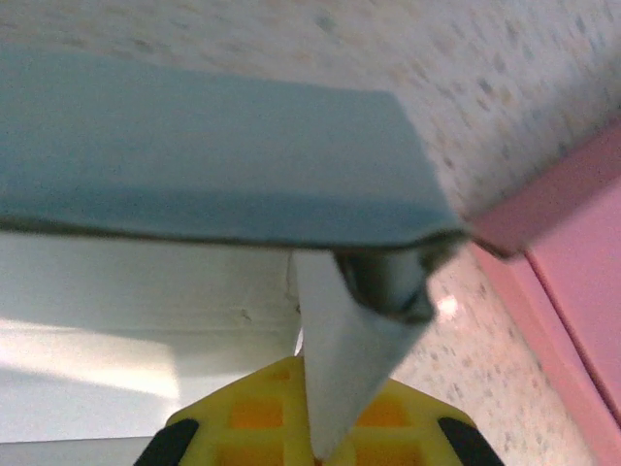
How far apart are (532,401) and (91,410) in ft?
0.530

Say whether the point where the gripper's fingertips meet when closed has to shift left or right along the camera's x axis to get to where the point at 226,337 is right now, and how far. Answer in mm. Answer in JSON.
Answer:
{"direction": "left", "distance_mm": 30}

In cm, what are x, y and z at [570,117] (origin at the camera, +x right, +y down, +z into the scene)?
(8.2, -3.8, 11.9)

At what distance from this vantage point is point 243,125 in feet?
0.341

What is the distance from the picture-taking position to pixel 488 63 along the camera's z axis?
111 millimetres

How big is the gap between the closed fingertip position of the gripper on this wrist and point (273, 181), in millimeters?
51

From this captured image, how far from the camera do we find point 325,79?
0.350 ft

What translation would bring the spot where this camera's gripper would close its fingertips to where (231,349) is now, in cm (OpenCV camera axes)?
(-2.8, 0.3, 3.5)

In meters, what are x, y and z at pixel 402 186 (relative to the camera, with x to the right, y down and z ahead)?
(0.026, -0.015, 0.111)

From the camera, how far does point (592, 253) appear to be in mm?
98

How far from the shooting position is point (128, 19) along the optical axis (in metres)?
0.097

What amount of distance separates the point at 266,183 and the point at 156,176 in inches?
1.07

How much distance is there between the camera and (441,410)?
0.065m

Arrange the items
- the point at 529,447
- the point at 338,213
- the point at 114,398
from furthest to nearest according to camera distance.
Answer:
the point at 529,447
the point at 114,398
the point at 338,213

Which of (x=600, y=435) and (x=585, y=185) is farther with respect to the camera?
(x=600, y=435)

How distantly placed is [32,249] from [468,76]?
13.6 centimetres

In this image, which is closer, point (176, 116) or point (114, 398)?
point (176, 116)

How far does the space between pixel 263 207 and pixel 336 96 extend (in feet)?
0.132

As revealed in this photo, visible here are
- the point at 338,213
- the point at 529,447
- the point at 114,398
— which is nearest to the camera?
the point at 338,213

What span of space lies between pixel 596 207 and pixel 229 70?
0.335 feet

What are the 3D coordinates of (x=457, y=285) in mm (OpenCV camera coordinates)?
(50, 17, 130)

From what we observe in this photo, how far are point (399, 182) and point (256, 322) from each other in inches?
2.52

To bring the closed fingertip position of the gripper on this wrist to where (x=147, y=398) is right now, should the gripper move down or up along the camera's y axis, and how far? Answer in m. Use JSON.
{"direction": "down", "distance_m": 0.020}

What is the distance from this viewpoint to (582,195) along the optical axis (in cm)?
9.9

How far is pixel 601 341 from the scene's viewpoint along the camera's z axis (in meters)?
0.107

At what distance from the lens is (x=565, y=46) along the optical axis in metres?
0.113
